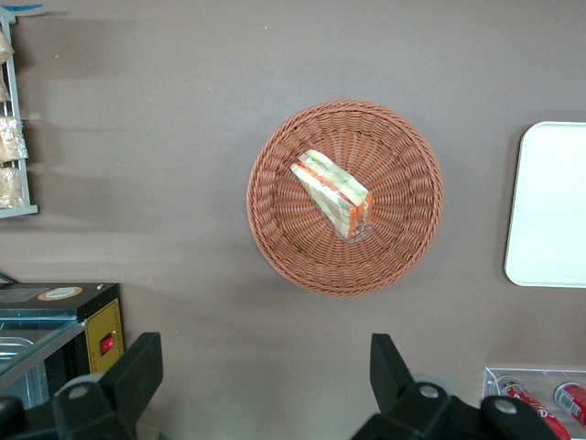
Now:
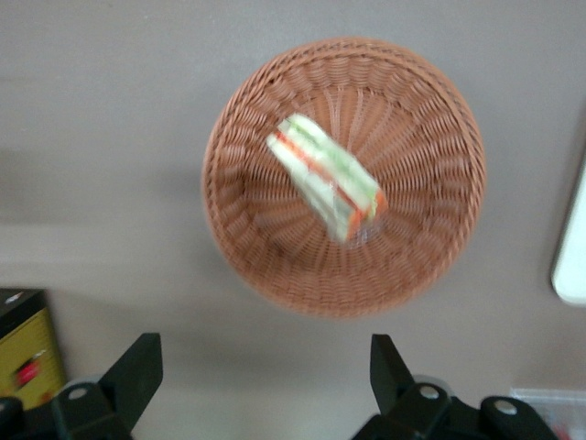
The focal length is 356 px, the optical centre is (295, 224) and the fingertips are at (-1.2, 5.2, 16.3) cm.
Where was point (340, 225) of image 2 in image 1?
[343, 219]
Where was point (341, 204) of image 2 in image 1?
[344, 202]
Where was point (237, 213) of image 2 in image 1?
[270, 219]
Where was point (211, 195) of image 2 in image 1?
[253, 204]
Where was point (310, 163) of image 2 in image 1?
[322, 179]
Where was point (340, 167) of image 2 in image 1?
[342, 180]
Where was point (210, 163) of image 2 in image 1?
[253, 182]
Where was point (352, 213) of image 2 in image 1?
[351, 207]
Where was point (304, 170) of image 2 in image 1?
[318, 184]
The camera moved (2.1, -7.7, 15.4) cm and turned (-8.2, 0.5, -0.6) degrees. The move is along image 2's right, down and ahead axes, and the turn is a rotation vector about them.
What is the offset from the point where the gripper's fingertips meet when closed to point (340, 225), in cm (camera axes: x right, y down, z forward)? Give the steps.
Same point in image 1: (343, 219)
Lens distortion: small
With the camera's turn undone = (343, 219) rotated by (8.2, -0.5, 0.6) degrees = (341, 168)
Shift in y = 168 - 225 = -57 px
Pixels from centre = 168 - 224 = -56 px
Depth = (focal length * move down - pixels from centre * move ahead) / shift = (356 * (-7.7) - (-56) * 15.4) / (-57) = (-2741.2 - (-862.4)) / (-57) = -1878.8 / (-57) = 33.0 cm
Right of the camera = (x - centre x) * depth / focal length = (340 - 295) * 33.0 / 356 = 4.2 cm
Down from the camera = (y - centre y) * depth / focal length = (225 - 224) * 33.0 / 356 = 0.1 cm
From the fingertips = (right, down, depth) - fingertips = (4.2, 0.1, 33.0) - (-1.2, 5.2, 16.3) = (5.4, -5.1, 16.7) cm
Between the fingers? no
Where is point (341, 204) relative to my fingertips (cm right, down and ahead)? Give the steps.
Same point in image 1: (344, 202)
Lens distortion: small
With the camera's turn undone = (344, 202) rotated by (8.2, -0.5, 0.6) degrees = (342, 151)
Shift in y = 151 - 204 = -53 px
Pixels from centre = 151 - 224 = -73 px
Depth = (focal length * move down - pixels from centre * move ahead) / shift = (356 * (-7.7) - (-73) * 15.4) / (-53) = (-2741.2 - (-1124.2)) / (-53) = -1617 / (-53) = 30.5 cm
Right of the camera = (x - centre x) * depth / focal length = (341 - 295) * 30.5 / 356 = 3.9 cm
Down from the camera = (y - centre y) * depth / focal length = (204 - 224) * 30.5 / 356 = -1.7 cm
From the fingertips = (right, down, depth) - fingertips = (3.9, -1.7, 30.5) - (-1.2, 5.2, 16.3) = (5.1, -6.9, 14.2) cm
Between the fingers? no
